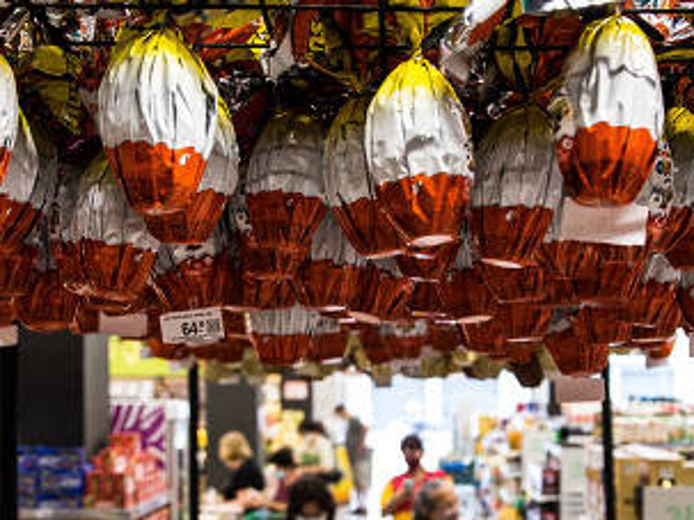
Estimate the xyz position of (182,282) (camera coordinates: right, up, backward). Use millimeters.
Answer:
(-270, -42, -1720)

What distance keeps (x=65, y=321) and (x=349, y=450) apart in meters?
14.1

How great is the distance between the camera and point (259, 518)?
28.0ft

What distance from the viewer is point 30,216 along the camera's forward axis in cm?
151

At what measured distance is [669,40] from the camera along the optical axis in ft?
4.48

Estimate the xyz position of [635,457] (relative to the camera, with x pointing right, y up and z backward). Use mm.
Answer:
(1381, -940, -4689)

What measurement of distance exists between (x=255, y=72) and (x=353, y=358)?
116 inches

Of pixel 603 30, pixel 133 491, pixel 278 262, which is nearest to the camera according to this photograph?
pixel 603 30

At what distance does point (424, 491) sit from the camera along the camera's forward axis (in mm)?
4638

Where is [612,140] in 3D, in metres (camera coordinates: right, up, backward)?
(0.30, 0.13, -1.12)

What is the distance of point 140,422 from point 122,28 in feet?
16.3

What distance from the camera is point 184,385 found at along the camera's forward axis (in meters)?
14.9

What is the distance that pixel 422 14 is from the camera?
1.27 meters

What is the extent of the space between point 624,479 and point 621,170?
3.83 metres

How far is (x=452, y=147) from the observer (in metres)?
1.18

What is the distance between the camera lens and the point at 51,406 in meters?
5.57

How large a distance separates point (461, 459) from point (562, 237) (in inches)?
645

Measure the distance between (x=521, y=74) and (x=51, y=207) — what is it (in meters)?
0.76

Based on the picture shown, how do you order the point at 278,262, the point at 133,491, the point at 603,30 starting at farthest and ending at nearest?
the point at 133,491 → the point at 278,262 → the point at 603,30

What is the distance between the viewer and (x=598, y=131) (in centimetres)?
112

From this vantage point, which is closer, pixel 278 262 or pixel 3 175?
pixel 3 175

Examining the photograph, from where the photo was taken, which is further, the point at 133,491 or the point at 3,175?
the point at 133,491

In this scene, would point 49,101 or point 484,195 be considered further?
point 49,101
